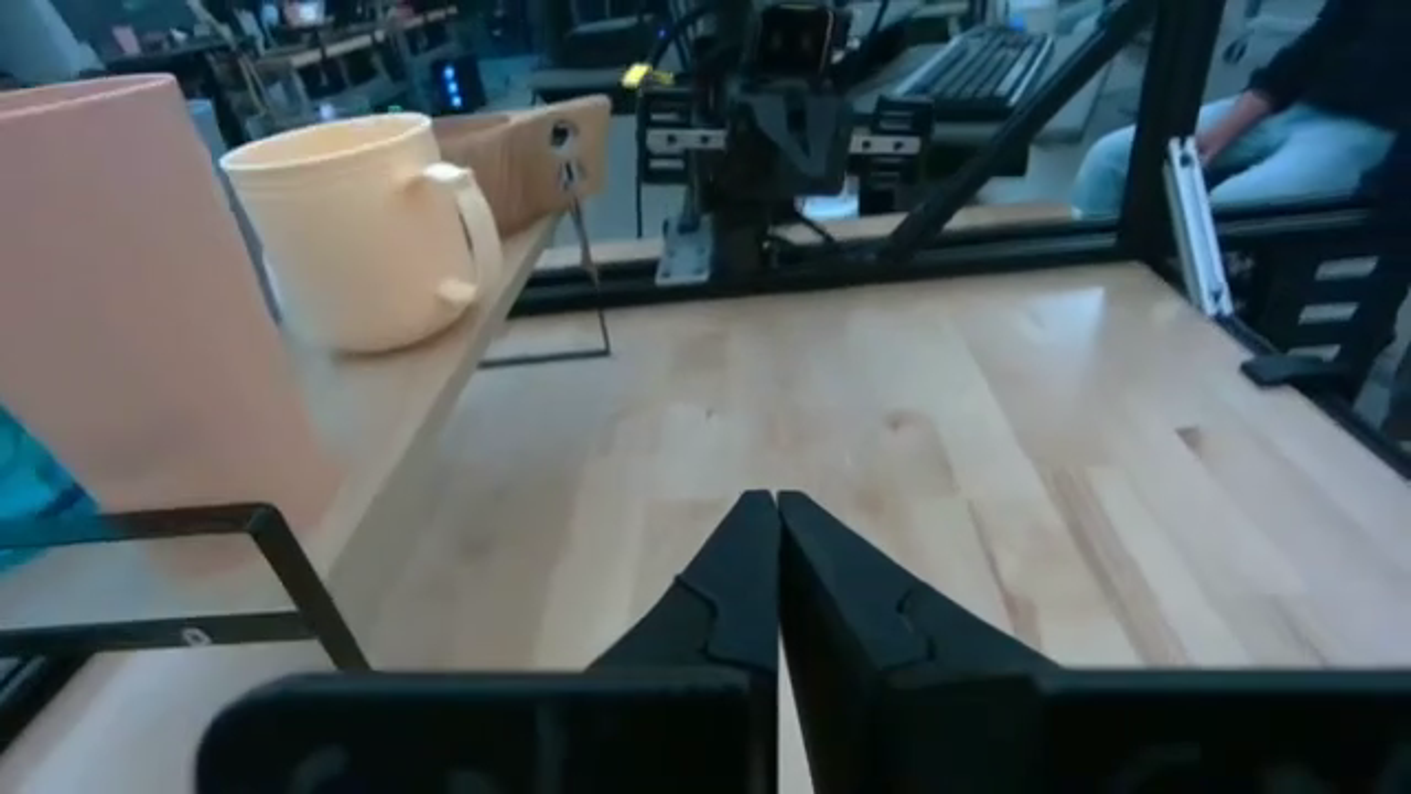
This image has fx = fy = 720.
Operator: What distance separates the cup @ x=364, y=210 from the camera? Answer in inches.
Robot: I'd say 11.4 inches.
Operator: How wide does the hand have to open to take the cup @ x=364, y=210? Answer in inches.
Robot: 3.8 inches or so.
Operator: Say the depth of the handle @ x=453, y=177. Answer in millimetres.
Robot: I'd estimate 289 millimetres.
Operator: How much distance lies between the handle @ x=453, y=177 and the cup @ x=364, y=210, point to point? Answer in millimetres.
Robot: The distance is about 38 millimetres.
